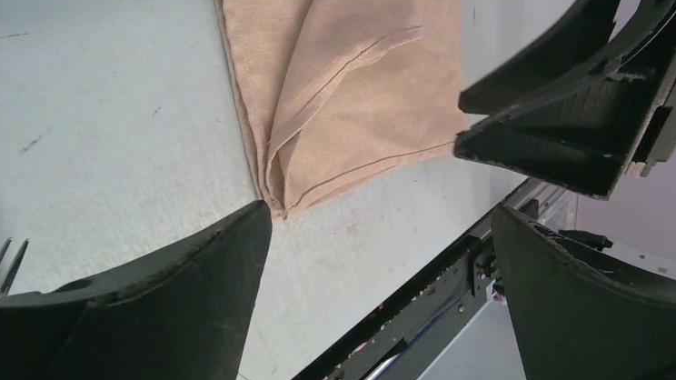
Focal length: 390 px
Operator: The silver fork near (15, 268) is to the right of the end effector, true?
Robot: No
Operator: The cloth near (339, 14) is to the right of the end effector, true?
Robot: No
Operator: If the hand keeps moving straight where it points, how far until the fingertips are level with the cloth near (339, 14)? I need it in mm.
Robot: Around 205 mm forward.
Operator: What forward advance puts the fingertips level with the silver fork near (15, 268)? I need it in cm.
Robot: About 0.5 cm, forward only.
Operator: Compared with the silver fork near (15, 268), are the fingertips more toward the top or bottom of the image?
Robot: The fingertips are nearer the top of the image than the silver fork near (15, 268).
